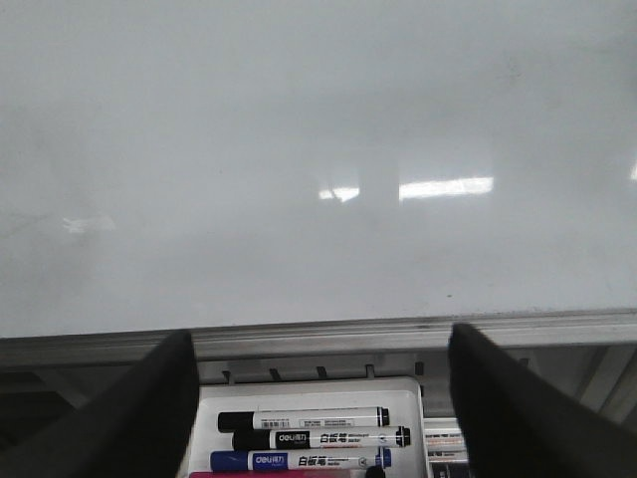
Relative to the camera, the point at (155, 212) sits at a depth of 28 centimetres.
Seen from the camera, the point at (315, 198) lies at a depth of 27 centimetres.
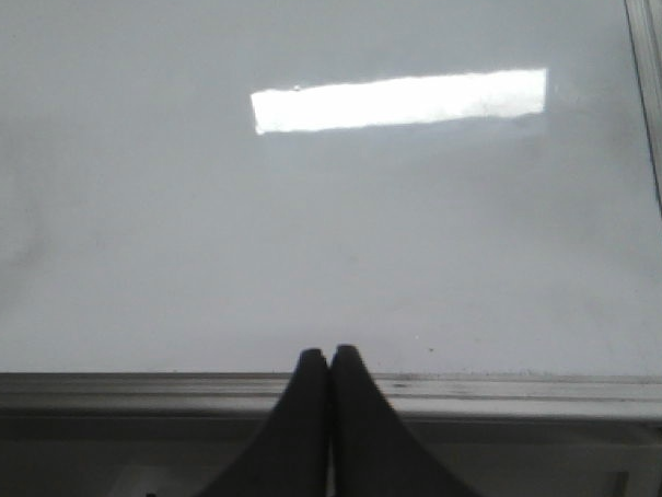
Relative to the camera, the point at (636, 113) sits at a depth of 28 centimetres.
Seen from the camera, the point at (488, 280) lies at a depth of 26 centimetres.
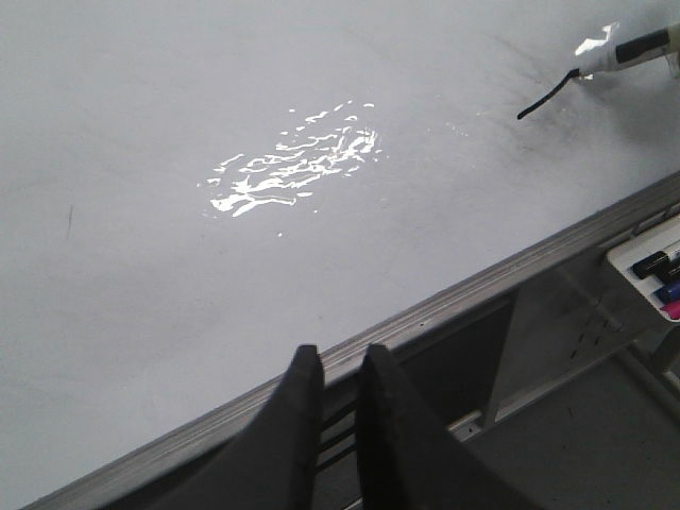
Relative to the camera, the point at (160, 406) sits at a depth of 28 centimetres.
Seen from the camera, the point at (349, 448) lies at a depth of 49 centimetres.
